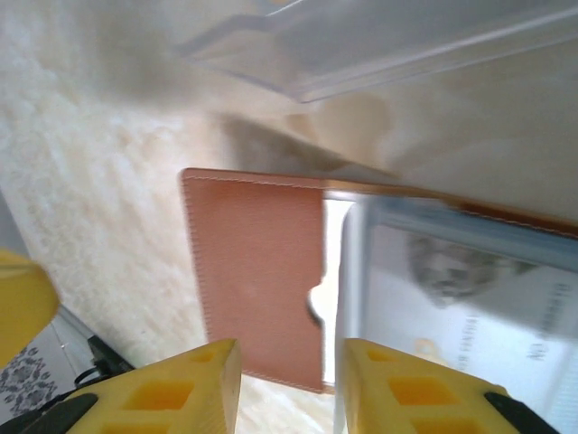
Seen from the camera, pixel (480, 43) lies at a depth of 85 millimetres.
When pixel (496, 99) and pixel (153, 309) are compared by camera distance, the farther is pixel (153, 309).
Of the pair pixel (51, 164) and pixel (358, 163), the one farther out is pixel (51, 164).
Measured from the camera, pixel (445, 259) is 97 millimetres away.
A string stretched from pixel (480, 43) to pixel (525, 284) would measure 60 millimetres.
The camera sees pixel (525, 284) at a depth of 87 millimetres.
From pixel (153, 309) to pixel (496, 99) it is 279 millimetres.
